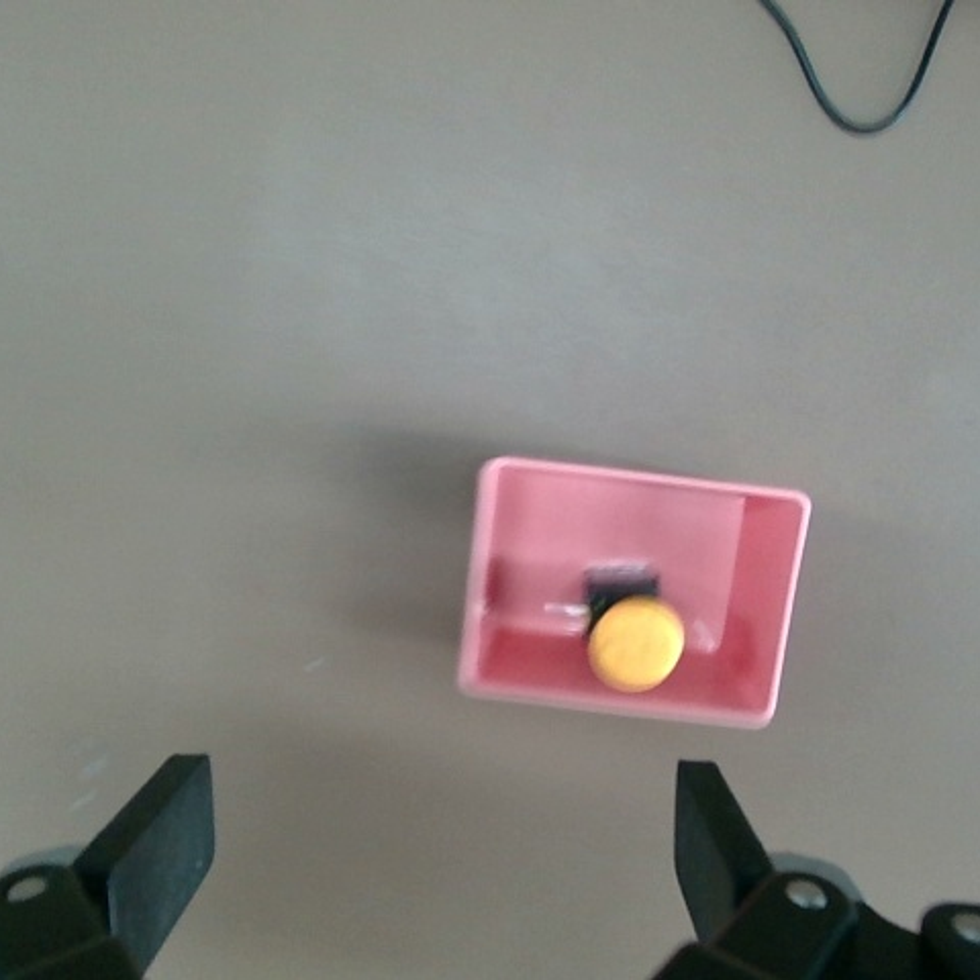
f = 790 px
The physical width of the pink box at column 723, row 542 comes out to 0.150 metres.
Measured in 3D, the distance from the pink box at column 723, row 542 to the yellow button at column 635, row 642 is 0.109 metres.
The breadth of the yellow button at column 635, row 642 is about 0.043 metres.
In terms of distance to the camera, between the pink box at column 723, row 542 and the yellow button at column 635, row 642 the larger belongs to the pink box.
